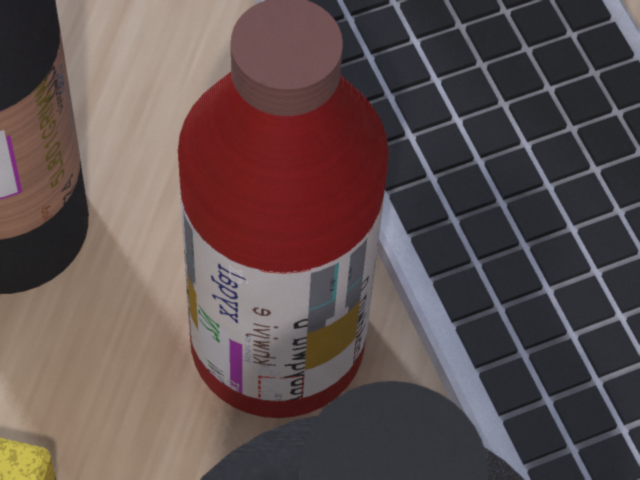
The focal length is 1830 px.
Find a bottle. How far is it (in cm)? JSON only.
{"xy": [281, 215], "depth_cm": 51.6}
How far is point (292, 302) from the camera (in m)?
0.554
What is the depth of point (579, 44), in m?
0.695
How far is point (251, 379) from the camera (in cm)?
60.6
